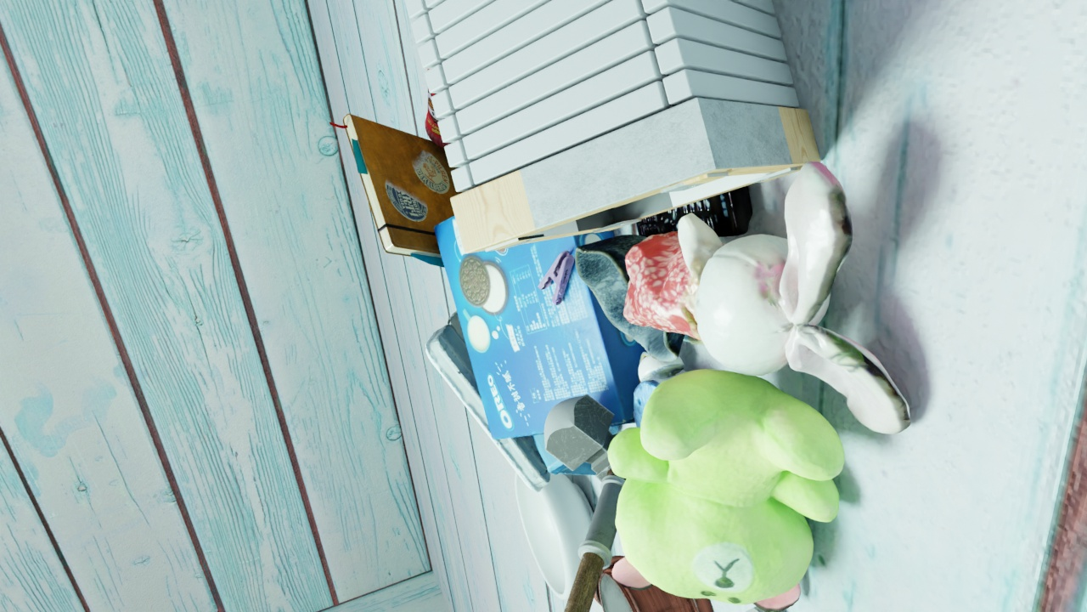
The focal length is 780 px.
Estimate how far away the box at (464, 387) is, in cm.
90.8
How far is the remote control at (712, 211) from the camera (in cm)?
55.4
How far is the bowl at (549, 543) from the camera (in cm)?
99.7
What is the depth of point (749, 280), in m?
0.411
